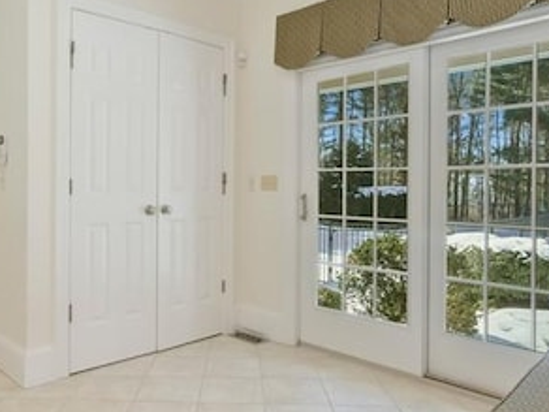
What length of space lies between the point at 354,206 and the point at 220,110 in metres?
1.16

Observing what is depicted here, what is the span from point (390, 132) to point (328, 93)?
1.76ft

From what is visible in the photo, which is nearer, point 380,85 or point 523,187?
point 523,187

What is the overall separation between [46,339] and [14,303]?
28 cm

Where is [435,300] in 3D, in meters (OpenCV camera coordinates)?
(0.86, 0.51, 2.95)

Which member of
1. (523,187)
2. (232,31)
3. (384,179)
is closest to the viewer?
(523,187)

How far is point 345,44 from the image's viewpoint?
10.2 feet

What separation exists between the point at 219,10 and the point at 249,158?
1.07 meters

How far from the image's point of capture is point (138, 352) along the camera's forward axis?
3140mm

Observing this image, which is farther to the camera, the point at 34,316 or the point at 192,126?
the point at 192,126

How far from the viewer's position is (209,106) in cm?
354

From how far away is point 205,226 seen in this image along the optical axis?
3556mm

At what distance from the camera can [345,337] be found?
3295 mm

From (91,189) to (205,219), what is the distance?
2.95 ft

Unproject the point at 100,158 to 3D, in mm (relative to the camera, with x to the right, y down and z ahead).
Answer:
(-1033, -277, 2934)

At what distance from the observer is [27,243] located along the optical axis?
2631mm

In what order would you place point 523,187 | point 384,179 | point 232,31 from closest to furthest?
point 523,187 → point 384,179 → point 232,31

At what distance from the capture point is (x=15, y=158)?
2.71 m

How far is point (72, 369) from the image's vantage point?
2794 millimetres

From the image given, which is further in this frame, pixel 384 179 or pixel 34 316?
pixel 384 179

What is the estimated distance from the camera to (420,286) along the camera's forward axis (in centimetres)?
297

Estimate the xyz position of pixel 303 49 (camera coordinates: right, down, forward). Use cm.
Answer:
(17, -99, 331)

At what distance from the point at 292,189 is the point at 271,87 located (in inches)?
28.5
